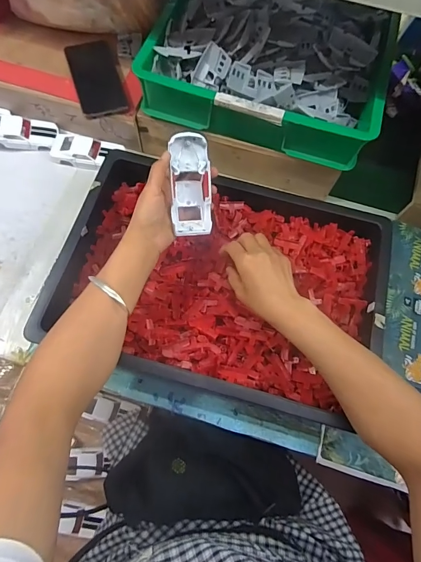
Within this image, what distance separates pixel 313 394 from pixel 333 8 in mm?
597

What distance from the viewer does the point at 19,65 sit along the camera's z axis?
0.600 m

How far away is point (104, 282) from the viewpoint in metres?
0.423

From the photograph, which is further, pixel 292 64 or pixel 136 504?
pixel 292 64

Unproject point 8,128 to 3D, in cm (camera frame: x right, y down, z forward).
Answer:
(-36.2, -27.4, 62.5)

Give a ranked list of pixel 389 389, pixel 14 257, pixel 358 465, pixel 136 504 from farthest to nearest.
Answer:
1. pixel 14 257
2. pixel 358 465
3. pixel 136 504
4. pixel 389 389

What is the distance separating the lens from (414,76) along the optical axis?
0.781 meters

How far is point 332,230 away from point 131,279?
31.5 centimetres

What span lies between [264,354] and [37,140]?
55.4 cm

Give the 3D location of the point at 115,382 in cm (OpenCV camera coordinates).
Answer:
(-13.8, 14.7, 50.6)

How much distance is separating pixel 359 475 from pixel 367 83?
58.5 cm

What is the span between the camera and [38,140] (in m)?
0.640

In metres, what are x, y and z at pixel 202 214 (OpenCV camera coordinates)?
(-0.011, -0.093, 0.489)

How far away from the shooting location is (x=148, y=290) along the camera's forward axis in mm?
518

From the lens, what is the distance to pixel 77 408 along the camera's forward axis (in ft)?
1.227

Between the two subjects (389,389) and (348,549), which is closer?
(389,389)

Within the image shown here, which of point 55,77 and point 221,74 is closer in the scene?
point 221,74

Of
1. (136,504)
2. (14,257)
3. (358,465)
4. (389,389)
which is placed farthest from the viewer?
(14,257)

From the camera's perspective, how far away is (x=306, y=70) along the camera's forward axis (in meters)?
0.517

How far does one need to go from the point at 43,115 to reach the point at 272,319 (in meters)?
0.559

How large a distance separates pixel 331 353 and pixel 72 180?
52.6 centimetres

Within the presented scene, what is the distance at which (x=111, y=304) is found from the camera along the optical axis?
15.95 inches

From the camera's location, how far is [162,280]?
0.533m
